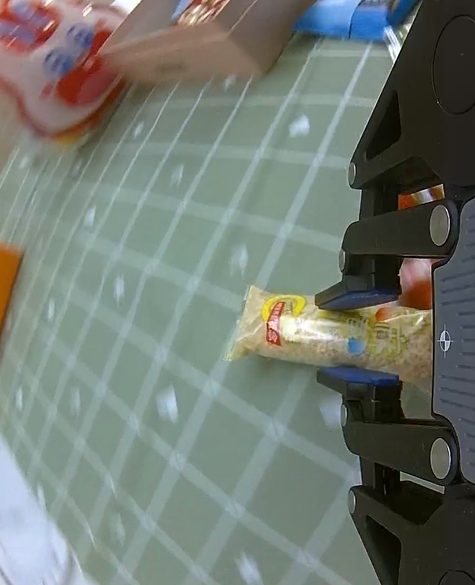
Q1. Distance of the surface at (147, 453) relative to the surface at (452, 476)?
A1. 21.7 cm

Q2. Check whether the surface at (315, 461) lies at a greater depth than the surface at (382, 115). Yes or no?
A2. yes

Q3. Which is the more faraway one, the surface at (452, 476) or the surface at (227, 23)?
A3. the surface at (227, 23)

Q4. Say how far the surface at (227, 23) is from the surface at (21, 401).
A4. 38.9 cm

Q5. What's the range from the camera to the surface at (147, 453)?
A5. 23.5 cm

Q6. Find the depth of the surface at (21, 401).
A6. 34.8 cm

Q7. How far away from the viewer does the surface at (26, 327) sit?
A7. 38.2 cm

